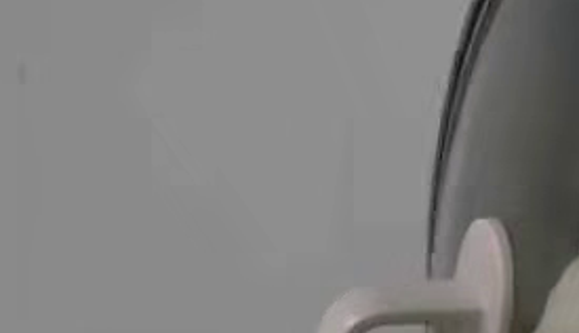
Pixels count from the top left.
Length of the straight line joining the spot at pixel (230,184) and the spot at pixel (293,7) (cm)?
approx. 12.5 centimetres
Distance of the spot at pixel (230,184) from the lens (cm)?
approx. 47.5 centimetres
How much distance separates the camera from the spot at pixel (293,7) (cm)?
approx. 47.3 centimetres
Work out how far the spot at pixel (377,133) is from the spot at pixel (249,106). In cm, please.
approx. 8.9 centimetres
Estimate how far from the lens the spot at pixel (377,133) is. In cm, please.
approx. 47.7 centimetres
What's the distance between the spot at pixel (236,85) and the spot at pixel (249,127) (cm)?
approx. 2.9 centimetres
